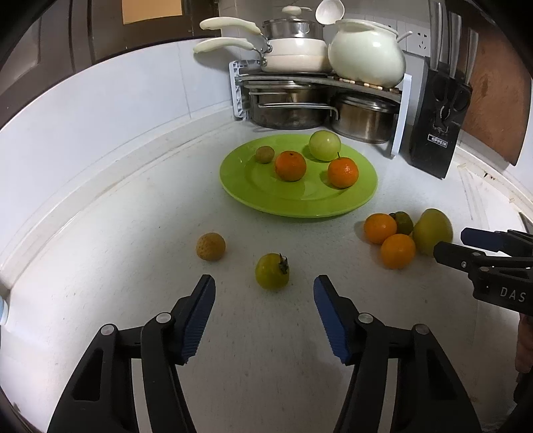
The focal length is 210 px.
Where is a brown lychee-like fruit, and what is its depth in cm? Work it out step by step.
Location: (211, 245)
Opposite edges: (196, 246), (226, 246)
Size in the image = 226 - 196 = 30 px
Real size ≈ 2.8 cm
Distance = focal length · real size / size in the image = 210 · 2.8 / 30 = 19.6 cm
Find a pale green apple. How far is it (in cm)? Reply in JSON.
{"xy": [324, 146], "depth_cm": 27.7}
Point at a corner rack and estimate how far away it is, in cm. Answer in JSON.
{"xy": [324, 80], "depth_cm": 29.7}
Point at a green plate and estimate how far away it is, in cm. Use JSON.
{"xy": [266, 197], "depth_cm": 23.2}
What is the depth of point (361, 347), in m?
0.060
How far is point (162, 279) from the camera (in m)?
0.177
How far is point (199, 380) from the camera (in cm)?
11.4
